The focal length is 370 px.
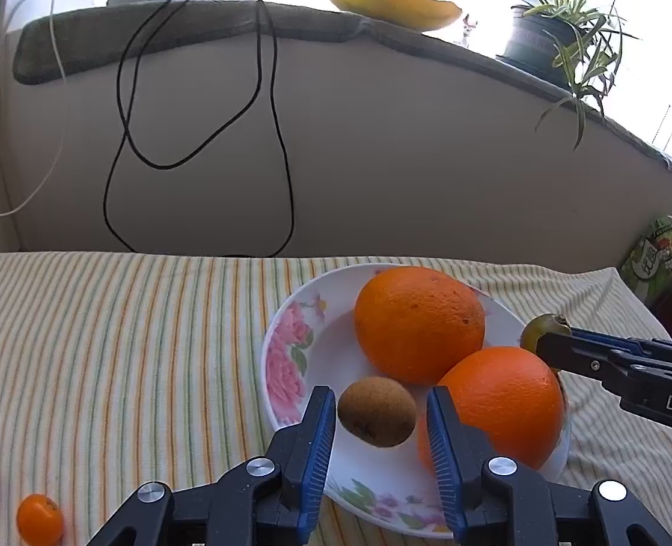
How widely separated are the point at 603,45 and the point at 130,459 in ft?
2.231

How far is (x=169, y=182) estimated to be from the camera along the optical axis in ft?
1.341

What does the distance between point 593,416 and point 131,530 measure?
0.918 feet

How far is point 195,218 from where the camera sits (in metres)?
0.448

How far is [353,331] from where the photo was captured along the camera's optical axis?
0.219 m

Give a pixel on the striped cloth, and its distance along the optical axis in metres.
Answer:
(88, 360), 0.179 metres

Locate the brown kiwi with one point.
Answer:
[378,411]

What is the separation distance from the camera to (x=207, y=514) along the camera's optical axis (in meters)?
0.062

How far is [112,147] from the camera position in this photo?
36.1cm

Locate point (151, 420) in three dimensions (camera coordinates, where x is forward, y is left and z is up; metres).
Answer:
(0.163, 0.097, -0.073)

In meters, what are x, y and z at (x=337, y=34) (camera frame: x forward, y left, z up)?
(0.338, 0.006, 0.256)

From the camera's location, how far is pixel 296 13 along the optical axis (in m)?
0.320

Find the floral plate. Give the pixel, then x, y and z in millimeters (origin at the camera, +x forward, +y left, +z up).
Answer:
(293,324), at (197, 23, -27)

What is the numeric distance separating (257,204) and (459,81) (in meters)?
0.293

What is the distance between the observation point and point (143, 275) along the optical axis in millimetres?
240

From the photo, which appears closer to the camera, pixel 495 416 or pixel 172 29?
pixel 495 416

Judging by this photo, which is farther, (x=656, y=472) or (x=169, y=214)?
(x=169, y=214)

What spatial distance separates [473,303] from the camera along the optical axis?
19.0cm

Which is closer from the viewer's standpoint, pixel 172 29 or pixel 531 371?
pixel 531 371

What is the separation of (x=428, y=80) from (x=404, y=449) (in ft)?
1.286
